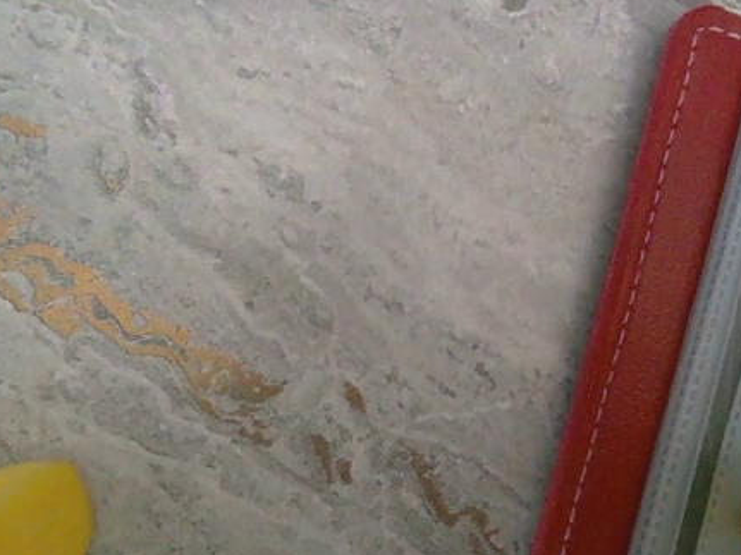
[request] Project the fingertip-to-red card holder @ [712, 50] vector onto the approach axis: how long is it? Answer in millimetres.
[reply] 32
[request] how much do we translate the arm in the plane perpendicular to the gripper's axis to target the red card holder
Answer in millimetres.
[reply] 44 right / 56 up
